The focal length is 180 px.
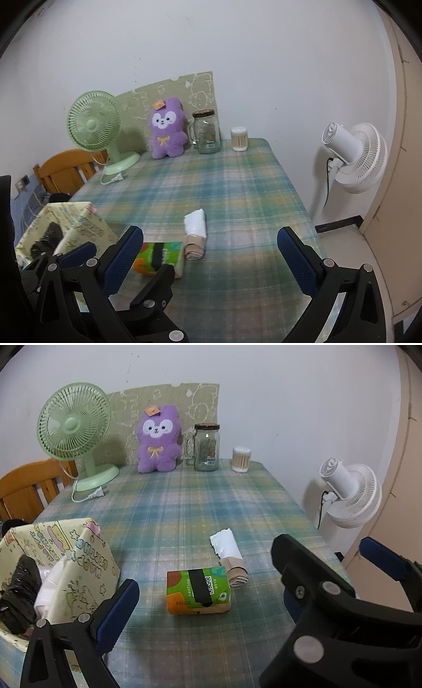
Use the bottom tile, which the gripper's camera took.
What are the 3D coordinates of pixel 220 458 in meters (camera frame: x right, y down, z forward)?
(0.033, -0.212, 0.617)

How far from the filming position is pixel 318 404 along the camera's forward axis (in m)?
0.503

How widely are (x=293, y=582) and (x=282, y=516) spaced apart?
306 mm

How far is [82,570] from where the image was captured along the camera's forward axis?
0.126 meters

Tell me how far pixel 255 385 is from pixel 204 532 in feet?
1.765

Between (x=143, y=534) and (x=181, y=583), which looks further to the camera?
(x=143, y=534)

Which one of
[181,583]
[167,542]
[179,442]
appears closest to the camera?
[181,583]

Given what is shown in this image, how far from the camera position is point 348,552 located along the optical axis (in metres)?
1.023

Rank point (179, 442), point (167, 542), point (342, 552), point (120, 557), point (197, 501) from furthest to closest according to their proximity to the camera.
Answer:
point (342, 552) > point (179, 442) > point (197, 501) > point (167, 542) > point (120, 557)

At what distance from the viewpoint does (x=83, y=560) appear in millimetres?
131

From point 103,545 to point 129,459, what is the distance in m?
0.503

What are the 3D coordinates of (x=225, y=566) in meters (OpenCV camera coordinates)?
(0.019, 0.064, 0.219)

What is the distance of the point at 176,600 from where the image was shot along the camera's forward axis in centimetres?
17.1

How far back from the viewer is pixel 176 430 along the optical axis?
1.591 ft

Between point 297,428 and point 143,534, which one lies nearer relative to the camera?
point 143,534

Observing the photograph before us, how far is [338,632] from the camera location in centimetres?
3.4

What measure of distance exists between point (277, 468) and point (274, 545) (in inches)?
25.81

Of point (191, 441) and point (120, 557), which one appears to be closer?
point (120, 557)

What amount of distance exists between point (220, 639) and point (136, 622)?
0.323 feet

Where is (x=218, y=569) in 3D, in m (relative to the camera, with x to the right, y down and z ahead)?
(0.008, 0.064, 0.208)

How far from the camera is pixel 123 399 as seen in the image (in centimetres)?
44.3

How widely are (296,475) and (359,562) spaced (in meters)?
0.879

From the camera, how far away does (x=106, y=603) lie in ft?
0.242
